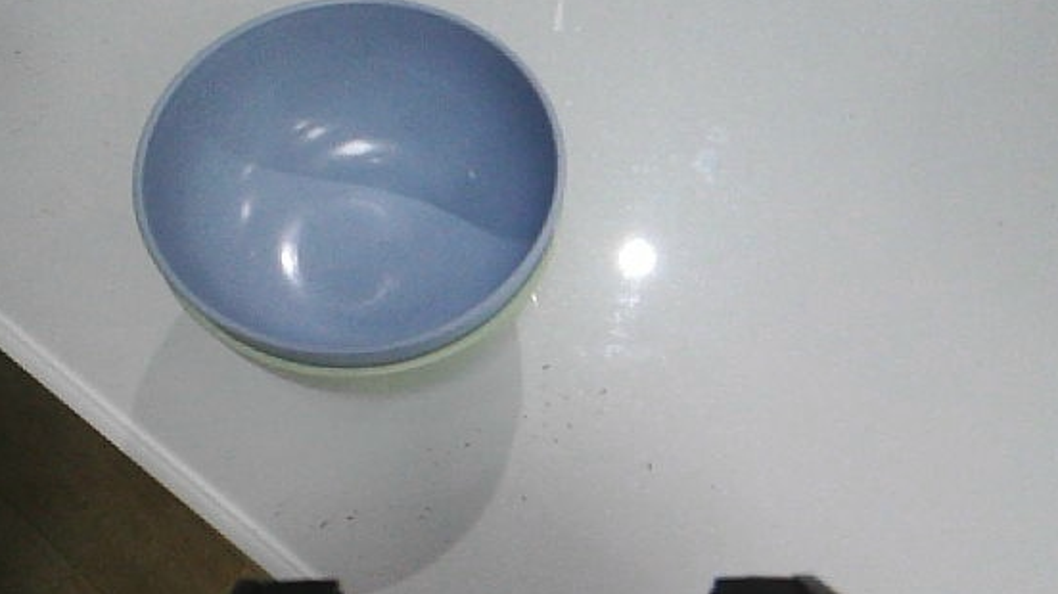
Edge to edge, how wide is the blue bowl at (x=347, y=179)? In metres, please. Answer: 0.132 m
